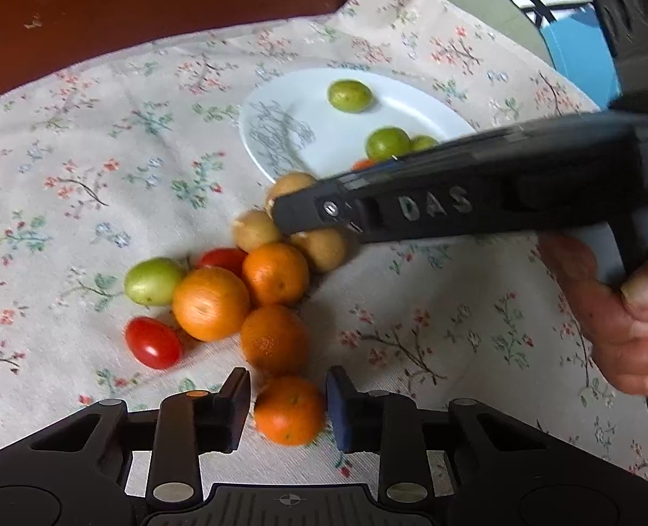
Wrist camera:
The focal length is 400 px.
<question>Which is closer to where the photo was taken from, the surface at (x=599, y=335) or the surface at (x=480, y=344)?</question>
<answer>The surface at (x=599, y=335).</answer>
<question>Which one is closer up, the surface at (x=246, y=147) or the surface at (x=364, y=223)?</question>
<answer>The surface at (x=364, y=223).</answer>
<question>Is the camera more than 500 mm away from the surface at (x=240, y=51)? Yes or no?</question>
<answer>No.</answer>
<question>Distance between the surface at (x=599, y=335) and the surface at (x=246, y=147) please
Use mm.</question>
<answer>About 221 mm.</answer>
